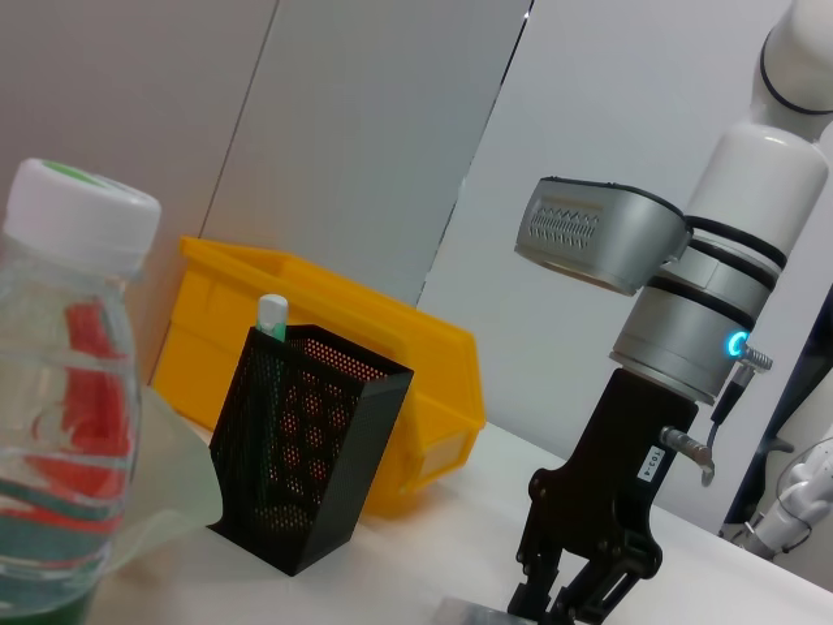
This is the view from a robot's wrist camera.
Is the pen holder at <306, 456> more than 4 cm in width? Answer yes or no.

Yes

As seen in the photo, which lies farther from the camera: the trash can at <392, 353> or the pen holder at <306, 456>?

The trash can

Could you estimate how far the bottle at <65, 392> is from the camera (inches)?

7.3 in

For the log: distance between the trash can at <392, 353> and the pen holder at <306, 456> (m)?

0.104 m

